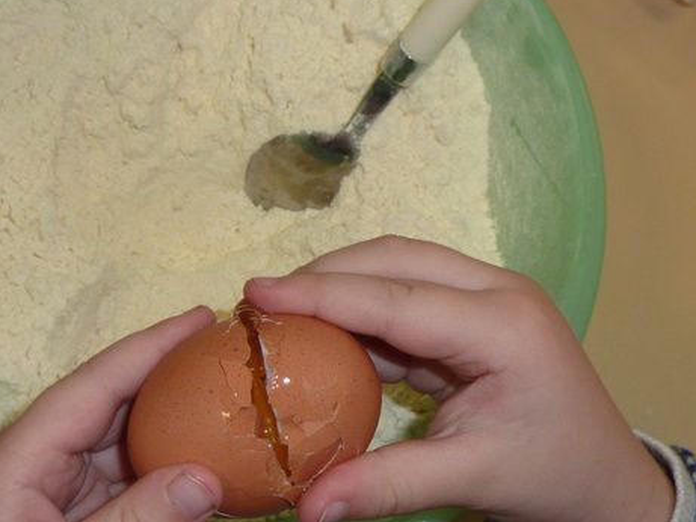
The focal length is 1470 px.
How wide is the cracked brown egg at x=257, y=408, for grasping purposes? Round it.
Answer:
5 centimetres
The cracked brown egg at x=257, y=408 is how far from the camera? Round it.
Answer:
The camera is 34 centimetres from the cracked brown egg at x=257, y=408.
